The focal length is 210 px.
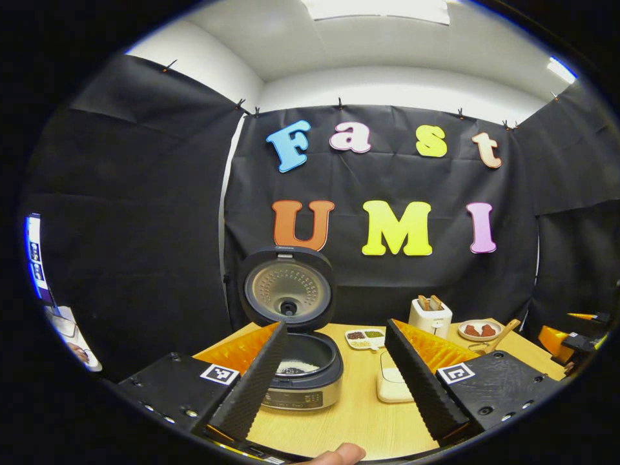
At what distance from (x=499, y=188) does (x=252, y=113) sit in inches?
62.91

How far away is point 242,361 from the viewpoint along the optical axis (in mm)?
85

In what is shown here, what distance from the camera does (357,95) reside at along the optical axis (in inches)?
39.22

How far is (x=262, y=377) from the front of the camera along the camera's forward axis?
83mm

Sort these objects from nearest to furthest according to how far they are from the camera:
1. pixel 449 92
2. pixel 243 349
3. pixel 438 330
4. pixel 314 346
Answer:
pixel 243 349 < pixel 314 346 < pixel 438 330 < pixel 449 92

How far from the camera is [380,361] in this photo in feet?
1.605

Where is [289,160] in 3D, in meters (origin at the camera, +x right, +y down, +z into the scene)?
(-0.122, -0.433, 1.038)

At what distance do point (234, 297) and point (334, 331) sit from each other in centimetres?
57.8

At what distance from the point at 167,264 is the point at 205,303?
1.015 ft

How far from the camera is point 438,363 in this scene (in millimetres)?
67

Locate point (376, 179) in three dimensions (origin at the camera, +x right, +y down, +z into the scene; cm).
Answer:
(30.7, -28.6, 91.3)

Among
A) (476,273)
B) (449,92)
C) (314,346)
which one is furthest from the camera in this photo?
(449,92)

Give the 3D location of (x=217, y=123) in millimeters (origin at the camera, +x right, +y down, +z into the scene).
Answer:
(-540, -669, 907)

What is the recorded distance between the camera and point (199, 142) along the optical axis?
845 millimetres

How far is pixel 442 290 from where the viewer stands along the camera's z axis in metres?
0.770

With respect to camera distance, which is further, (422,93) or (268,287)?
(422,93)

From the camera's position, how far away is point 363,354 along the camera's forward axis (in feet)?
1.810

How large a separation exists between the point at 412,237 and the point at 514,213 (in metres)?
0.615

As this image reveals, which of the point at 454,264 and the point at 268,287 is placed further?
the point at 454,264

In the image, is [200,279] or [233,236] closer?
[200,279]

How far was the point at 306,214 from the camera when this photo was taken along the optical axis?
3.213 ft

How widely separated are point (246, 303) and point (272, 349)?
0.375 meters

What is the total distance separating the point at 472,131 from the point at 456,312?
1137mm
